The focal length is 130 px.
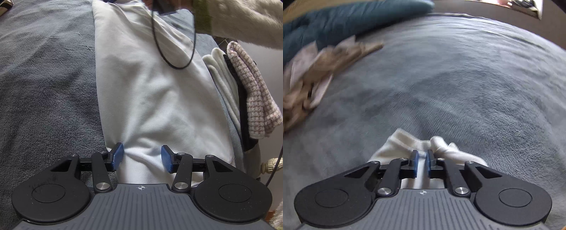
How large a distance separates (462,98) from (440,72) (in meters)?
0.081

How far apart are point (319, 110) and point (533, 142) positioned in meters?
0.432

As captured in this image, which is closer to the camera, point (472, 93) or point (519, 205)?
point (519, 205)

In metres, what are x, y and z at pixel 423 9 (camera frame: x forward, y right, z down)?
(0.727, -0.001, -0.850)

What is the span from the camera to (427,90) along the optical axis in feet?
0.722

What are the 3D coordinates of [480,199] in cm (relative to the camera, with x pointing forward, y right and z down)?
(4.8, 2.6, 3.5)

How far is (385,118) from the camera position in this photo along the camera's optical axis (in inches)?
7.74

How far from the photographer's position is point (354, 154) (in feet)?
0.548

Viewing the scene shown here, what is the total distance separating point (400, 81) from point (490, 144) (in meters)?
0.193

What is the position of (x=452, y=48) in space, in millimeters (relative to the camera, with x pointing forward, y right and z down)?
(306, 77, -194)

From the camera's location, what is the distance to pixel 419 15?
2.473ft

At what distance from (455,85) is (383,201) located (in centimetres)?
21.0

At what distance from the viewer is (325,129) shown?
20.7 centimetres

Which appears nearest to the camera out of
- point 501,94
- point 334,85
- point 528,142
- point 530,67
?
point 528,142

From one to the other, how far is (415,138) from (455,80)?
5.26 inches

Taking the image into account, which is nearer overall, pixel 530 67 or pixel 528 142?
pixel 528 142

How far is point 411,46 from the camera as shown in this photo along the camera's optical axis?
0.349 metres

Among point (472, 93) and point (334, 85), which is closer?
point (472, 93)

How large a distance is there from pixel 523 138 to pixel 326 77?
0.542m

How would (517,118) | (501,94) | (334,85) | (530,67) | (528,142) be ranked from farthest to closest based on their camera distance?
(334,85), (530,67), (501,94), (517,118), (528,142)

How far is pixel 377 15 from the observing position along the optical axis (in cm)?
56.0

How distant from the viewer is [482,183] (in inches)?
2.37

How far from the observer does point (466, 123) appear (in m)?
0.171
